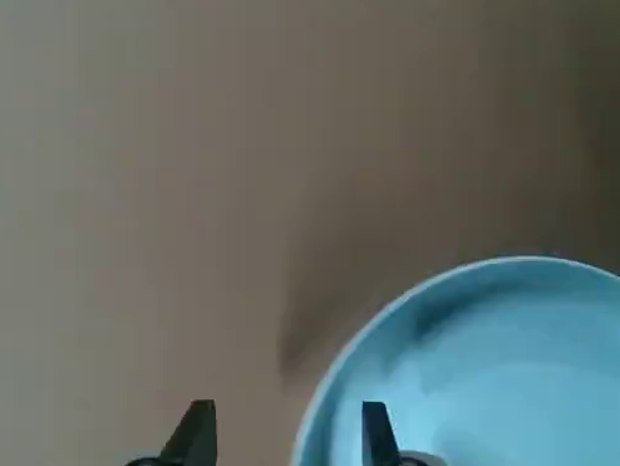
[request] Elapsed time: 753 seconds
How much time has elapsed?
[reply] 753 seconds.
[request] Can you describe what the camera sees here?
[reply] A round, light blue dish with a raised rim sits on a plain brownish surface, partly cut off by the edge of the photo. Two dark gripper fingers reach in from the bottom, and soft shadows fall across the surface.
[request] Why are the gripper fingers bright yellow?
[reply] They aren't yellow; the gripper fingers are black or very dark.
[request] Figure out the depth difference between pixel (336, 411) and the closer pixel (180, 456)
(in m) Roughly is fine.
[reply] 0.07
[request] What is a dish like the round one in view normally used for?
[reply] Holding or serving food.
